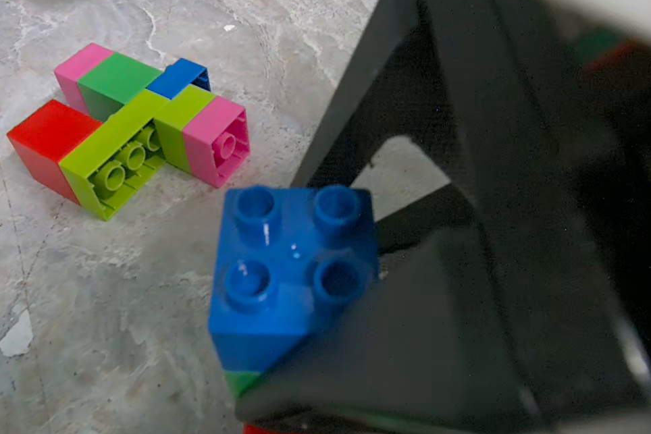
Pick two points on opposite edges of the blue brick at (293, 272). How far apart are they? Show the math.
True size ≈ 2.8 cm
Edges: (293, 188), (294, 347)
Size in pixels = √((294 - 293)² + (347 - 188)²) = 159 px
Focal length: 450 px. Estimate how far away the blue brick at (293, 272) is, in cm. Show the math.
Depth = focal length × true size / size in pixels = 450 × 2.8 / 159 = 7.9 cm
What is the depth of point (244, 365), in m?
0.088
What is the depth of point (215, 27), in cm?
32.9
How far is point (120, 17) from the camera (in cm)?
34.1
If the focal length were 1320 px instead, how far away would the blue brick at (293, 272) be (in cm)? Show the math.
Depth = focal length × true size / size in pixels = 1320 × 2.8 / 159 = 23.2 cm
